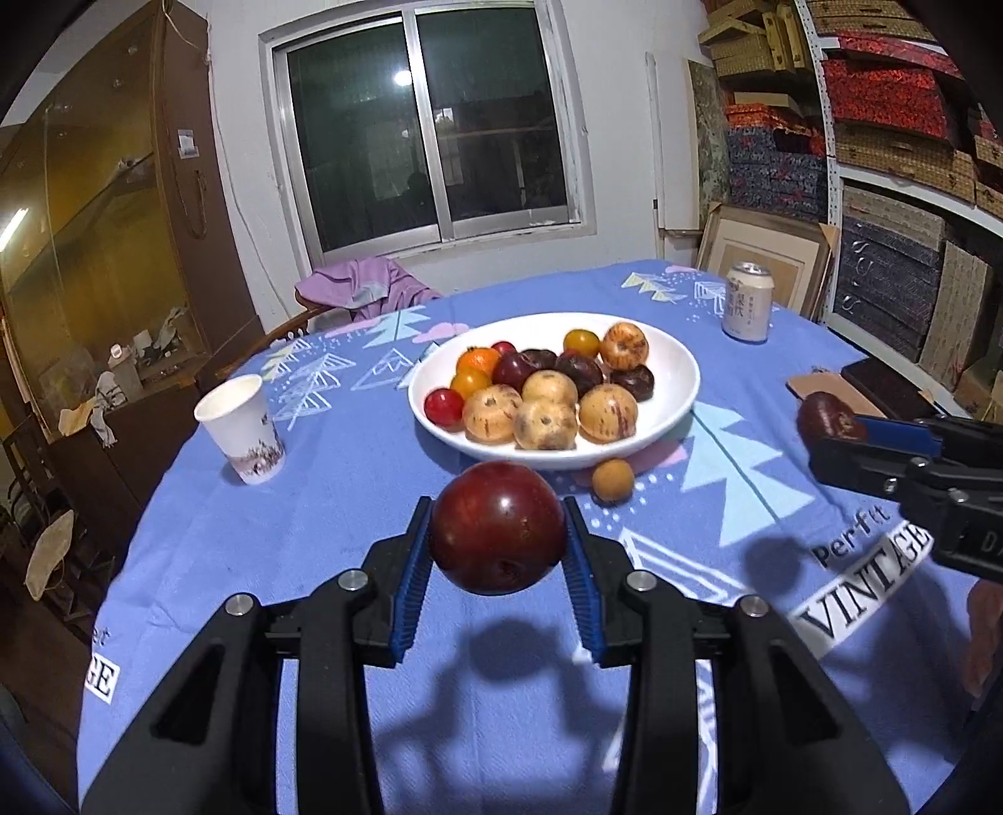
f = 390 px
What distance is the small tan fruit from the camera at?
Options: 230 mm | 144 mm
Answer: 230 mm
What distance is the white plate from the camera at?
Options: 154 mm | 308 mm
Answer: 308 mm
What distance is the glossy dark red plum from the camera at?
Options: 95 mm | 147 mm | 225 mm
Answer: 95 mm
Before I do anything, I need to know how wide the glossy dark red plum is.
Options: 64 mm | 38 mm
Answer: 38 mm
